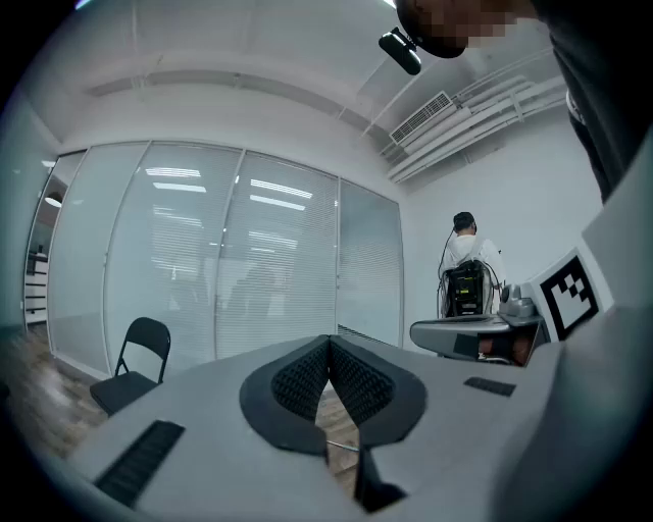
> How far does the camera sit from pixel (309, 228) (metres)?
It's about 1.524 metres away.
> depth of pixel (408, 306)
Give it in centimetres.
I'd estimate 202.3 centimetres.
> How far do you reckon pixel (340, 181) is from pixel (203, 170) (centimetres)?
Around 148.9 centimetres.
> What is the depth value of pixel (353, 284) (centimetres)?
Roughly 166.4 centimetres from the viewpoint.
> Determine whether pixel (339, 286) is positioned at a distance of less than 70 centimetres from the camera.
nope
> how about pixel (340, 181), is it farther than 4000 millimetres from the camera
nope
